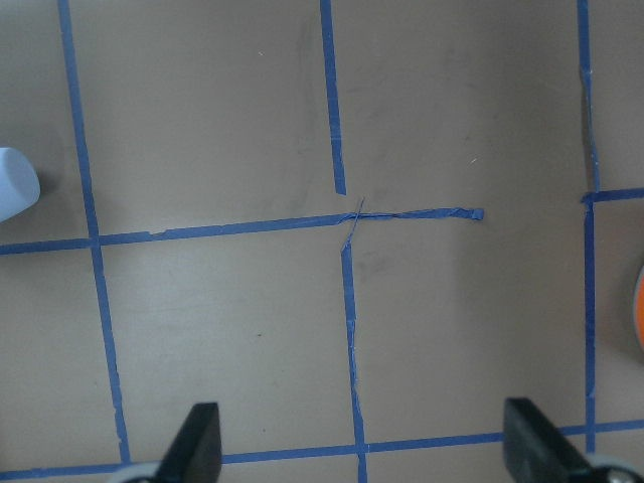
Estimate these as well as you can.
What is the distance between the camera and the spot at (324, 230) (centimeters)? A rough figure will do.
45 cm.

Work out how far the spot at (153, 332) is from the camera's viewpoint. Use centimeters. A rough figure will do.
47 cm.

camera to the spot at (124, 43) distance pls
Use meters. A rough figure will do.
0.43 m.

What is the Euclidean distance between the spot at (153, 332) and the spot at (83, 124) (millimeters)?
212 mm.

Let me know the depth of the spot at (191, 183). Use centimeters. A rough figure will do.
45 cm.

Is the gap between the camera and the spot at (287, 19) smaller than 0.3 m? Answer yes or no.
No.

